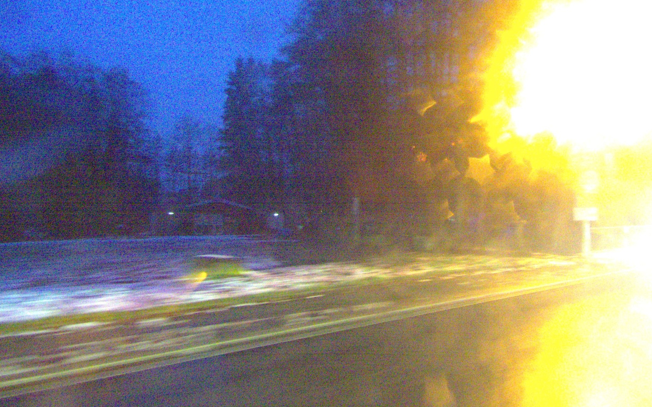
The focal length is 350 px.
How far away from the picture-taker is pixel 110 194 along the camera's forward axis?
41.4 meters

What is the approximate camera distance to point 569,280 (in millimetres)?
7726

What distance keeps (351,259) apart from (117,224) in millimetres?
25144

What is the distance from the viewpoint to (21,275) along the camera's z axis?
28.6 feet

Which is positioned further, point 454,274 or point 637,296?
point 454,274

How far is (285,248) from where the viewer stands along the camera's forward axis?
15065mm

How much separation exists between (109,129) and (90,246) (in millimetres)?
22419

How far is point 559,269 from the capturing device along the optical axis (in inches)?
344

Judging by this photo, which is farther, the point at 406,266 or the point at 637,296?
the point at 406,266

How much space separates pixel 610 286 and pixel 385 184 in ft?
74.2

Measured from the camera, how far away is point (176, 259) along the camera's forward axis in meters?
11.5

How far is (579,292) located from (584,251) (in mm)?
1368

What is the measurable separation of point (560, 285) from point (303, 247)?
393 inches

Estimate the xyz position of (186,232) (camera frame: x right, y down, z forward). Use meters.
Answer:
(-14.20, 2.81, 36.08)

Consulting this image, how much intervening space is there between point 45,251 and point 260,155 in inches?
1285

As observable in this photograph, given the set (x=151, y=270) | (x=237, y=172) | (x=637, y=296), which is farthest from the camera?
(x=237, y=172)

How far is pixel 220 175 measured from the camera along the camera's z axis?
4252 centimetres

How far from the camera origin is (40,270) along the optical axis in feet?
31.1

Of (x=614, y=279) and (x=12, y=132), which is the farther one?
(x=12, y=132)

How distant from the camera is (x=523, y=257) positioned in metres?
10.2

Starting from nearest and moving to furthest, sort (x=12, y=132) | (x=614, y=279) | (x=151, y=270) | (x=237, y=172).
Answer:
1. (x=614, y=279)
2. (x=151, y=270)
3. (x=12, y=132)
4. (x=237, y=172)

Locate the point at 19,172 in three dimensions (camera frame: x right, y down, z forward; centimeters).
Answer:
(-2777, -269, 3224)

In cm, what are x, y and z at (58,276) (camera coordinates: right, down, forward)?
(-657, 172, 871)
